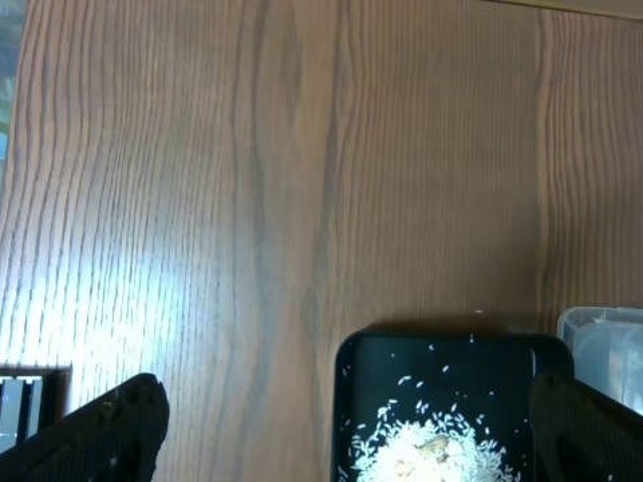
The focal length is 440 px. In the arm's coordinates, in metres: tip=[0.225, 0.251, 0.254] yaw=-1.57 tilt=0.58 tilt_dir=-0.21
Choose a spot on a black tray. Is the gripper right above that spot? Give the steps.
Black tray: pixel (494, 362)
Spot straight below the gripper: (297, 318)
Gap right in the picture ≈ 0.168 m
Gap up in the picture ≈ -0.036 m
Picture right, in the arm's axes = (cos(yaw), sin(yaw)) = (cos(-1.57), sin(-1.57)) = (0.001, -1.000)
Picture up, in the arm's axes = (-sin(yaw), cos(yaw)) = (1.000, 0.001)
Move = gap right × picture right + gap up × picture up = 0.168 × (0.001, -1.000) + (-0.036) × (1.000, 0.001) = (-0.036, -0.168) m
New position = tip + move = (0.225, 0.251) + (-0.036, -0.168) = (0.189, 0.083) m
Distance to move = √((-0.036)² + (-0.168)²) = 0.172 m
Lined up (within 0.02 m)? 0.172 ≥ 0.02, so no
